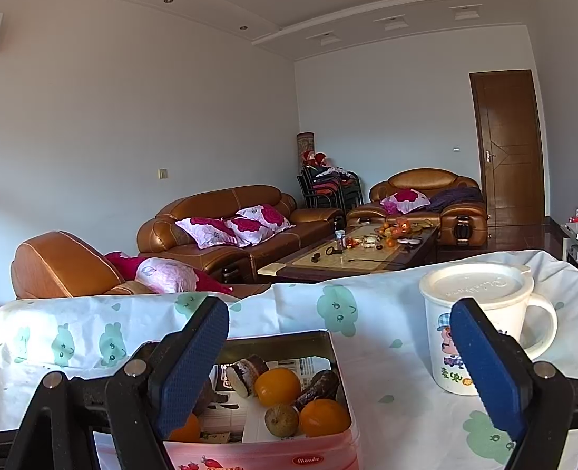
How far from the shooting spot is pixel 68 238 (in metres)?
1.26

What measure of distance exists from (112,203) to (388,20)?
3700mm

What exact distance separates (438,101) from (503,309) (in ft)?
14.35

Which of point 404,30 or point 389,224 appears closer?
point 389,224

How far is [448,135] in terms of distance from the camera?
3757mm

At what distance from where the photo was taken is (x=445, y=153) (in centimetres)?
382.0

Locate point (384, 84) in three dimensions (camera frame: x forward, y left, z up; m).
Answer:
(4.042, -1.292, 2.113)

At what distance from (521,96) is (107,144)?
15.573 ft

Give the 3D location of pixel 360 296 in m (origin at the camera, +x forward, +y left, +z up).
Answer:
(0.356, -0.079, -0.070)

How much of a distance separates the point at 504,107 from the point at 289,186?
10.453 ft

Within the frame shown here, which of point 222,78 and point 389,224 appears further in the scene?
point 222,78

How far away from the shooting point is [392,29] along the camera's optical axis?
3.53 meters

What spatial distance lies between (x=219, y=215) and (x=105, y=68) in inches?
69.99

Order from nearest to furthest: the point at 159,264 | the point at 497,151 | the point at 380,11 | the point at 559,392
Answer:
the point at 559,392
the point at 159,264
the point at 380,11
the point at 497,151

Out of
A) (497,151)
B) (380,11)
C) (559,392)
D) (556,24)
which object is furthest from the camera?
(497,151)

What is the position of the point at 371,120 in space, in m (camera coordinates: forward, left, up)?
(4.240, -1.130, 1.614)

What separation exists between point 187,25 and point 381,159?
3079mm

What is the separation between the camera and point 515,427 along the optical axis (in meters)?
0.06

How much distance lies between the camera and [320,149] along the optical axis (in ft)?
15.50

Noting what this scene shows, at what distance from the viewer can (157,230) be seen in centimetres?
255.5

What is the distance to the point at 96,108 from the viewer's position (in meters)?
2.23

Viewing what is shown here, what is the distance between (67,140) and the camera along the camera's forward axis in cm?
203.9
